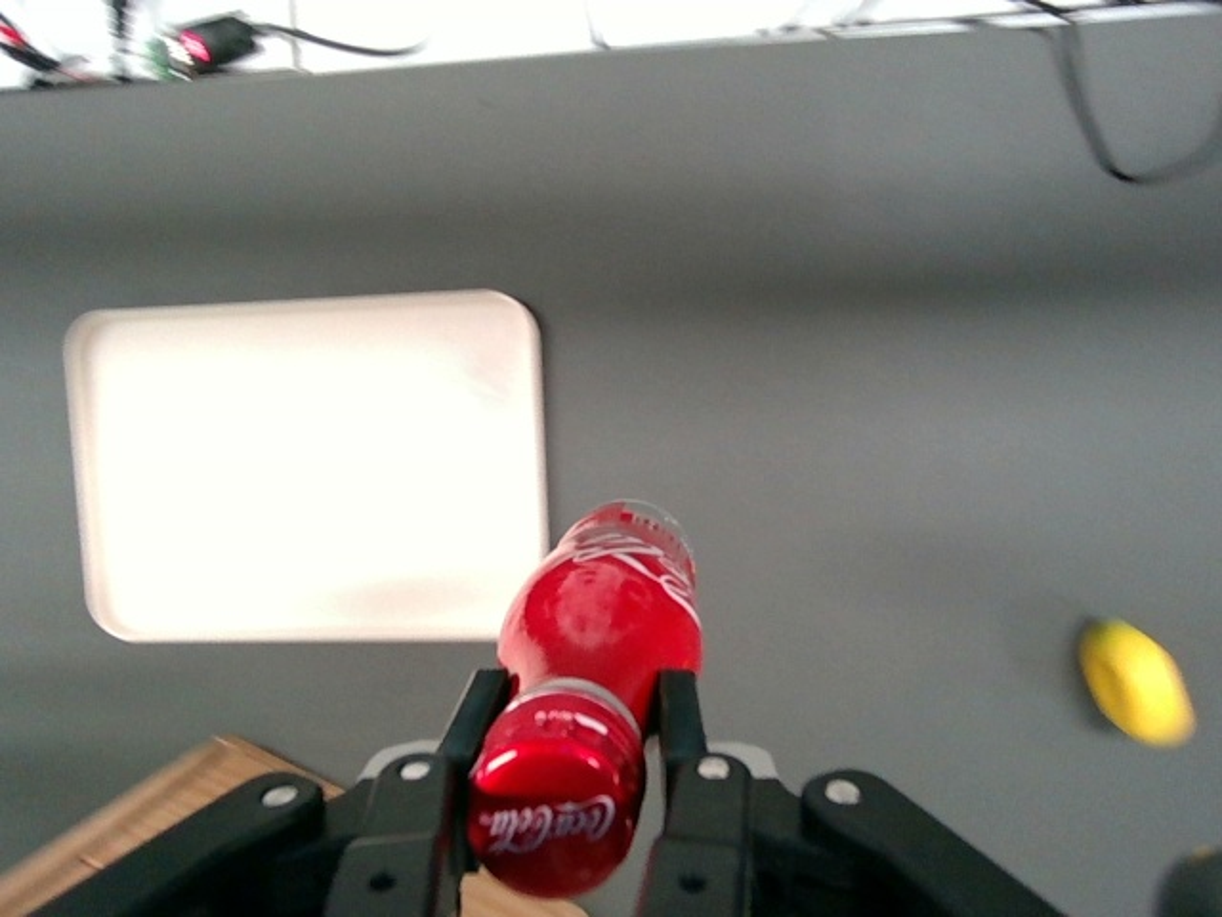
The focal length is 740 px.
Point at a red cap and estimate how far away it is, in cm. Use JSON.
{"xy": [558, 778], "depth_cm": 11.4}
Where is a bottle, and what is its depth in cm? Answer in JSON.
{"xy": [600, 619], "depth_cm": 15.8}
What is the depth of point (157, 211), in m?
0.573
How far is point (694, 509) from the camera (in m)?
0.565
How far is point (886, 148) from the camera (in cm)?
53.8
